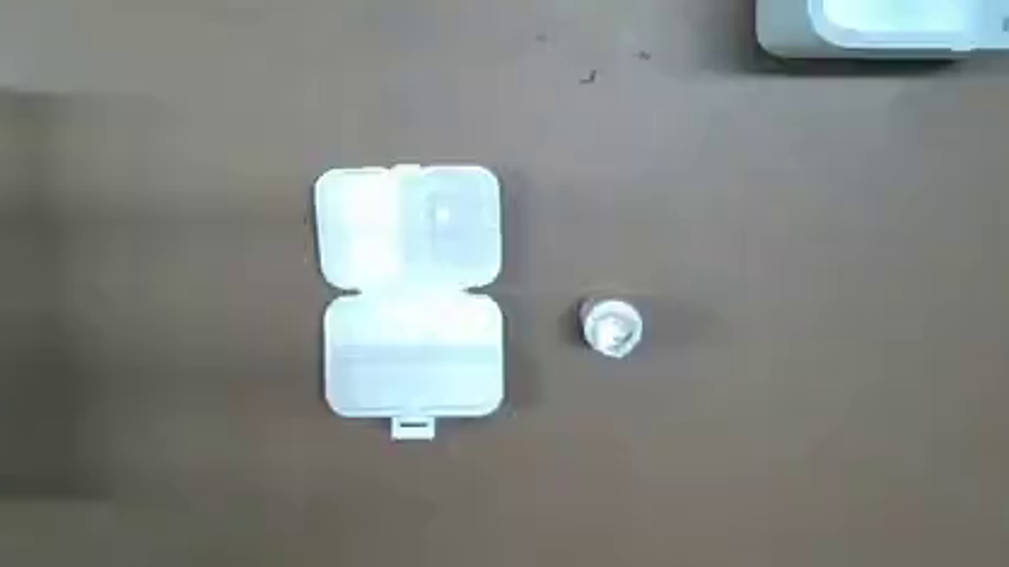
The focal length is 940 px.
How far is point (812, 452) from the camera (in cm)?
60.3
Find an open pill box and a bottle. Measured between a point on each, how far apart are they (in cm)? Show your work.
Open pill box: pixel (406, 295), depth ≈ 57.7 cm
Bottle: pixel (609, 329), depth ≈ 54.5 cm
Offset across the image ≈ 12.2 cm
Depth offset = 57.7 − 54.5 = 3.2 cm
Total distance = √(offset across the image² + depth offset²) = √(12.2² + 3.2²) = 12.6 cm
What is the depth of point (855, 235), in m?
0.57
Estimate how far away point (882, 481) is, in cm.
60.5
